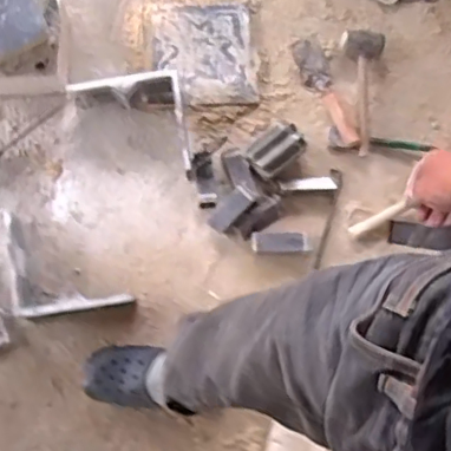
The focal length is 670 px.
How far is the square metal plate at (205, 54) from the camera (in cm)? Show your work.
Opposite edges: (152, 54), (255, 54)
Physical span ≈ 23.7 cm
Apparent span = 255 - 152 = 103 px
Distance = focal length * physical span / apparent span = 670 * 23.7 / 103 = 154.2 cm
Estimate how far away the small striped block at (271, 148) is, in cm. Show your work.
Opposite edges: (253, 170), (297, 128)
Physical span ≈ 13.1 cm
Apparent span = sqrt((297 - 253)^2 + (170 - 128)^2) = 61 px
Distance = focal length * physical span / apparent span = 670 * 13.1 / 61 = 143.9 cm
